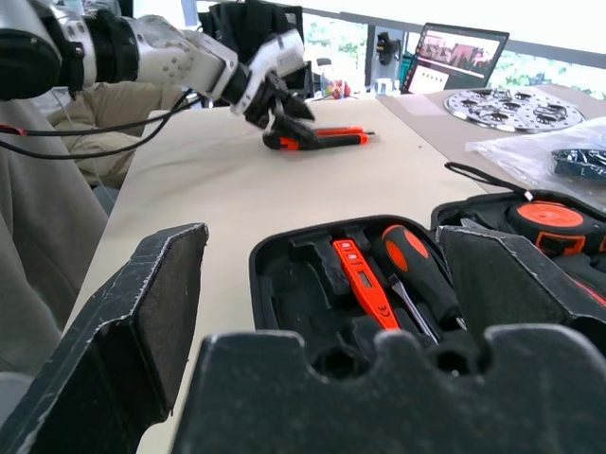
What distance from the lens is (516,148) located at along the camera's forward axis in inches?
17.76

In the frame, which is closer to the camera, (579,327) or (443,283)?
(579,327)

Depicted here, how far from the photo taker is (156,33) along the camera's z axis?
0.373 metres

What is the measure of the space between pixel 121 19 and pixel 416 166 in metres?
0.346

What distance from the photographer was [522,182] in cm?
40.0

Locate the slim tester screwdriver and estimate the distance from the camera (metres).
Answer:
(359,280), 0.247 metres

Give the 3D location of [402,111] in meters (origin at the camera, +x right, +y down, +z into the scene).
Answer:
(0.172, -0.189, 0.610)

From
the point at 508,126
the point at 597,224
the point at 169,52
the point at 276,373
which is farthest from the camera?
the point at 508,126

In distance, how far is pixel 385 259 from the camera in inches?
10.65

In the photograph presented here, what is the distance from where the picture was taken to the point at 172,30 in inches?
15.28

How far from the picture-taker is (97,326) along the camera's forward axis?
0.056 m

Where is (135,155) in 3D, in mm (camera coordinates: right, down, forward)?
(-208, -90, 475)

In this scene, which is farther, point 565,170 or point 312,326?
point 565,170

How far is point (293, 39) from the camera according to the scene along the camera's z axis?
0.438 meters

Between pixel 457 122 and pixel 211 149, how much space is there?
370mm

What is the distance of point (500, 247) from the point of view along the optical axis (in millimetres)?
73

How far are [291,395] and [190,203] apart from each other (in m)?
0.361

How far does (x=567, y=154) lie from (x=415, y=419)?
0.460 metres
